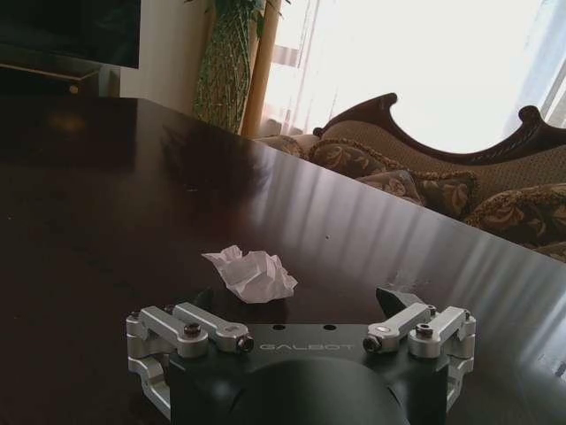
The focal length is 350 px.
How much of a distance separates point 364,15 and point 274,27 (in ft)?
2.14

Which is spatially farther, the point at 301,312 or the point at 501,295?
the point at 501,295

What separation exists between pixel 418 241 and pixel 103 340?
30.2 centimetres

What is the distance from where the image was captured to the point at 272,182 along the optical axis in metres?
0.43

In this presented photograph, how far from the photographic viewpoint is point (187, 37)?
2.59m

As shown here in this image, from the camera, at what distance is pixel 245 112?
8.920 ft

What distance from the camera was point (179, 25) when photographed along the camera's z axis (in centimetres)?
249.1

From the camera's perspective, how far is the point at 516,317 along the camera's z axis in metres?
0.27

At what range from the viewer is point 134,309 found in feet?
0.65

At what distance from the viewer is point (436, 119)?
206.5 centimetres

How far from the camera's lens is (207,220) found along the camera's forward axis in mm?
311

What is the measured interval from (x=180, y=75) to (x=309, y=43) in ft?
3.38

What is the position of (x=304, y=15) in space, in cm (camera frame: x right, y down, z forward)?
(17.4, -138.1, 238.2)

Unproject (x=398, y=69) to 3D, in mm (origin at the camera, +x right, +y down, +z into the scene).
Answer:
(729, -892, 2112)

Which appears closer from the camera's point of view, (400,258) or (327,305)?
(327,305)

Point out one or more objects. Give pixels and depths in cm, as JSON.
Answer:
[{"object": "paper", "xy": [249, 274], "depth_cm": 21.0}]

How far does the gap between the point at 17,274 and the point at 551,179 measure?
1.63 meters

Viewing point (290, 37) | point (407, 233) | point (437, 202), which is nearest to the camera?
point (407, 233)
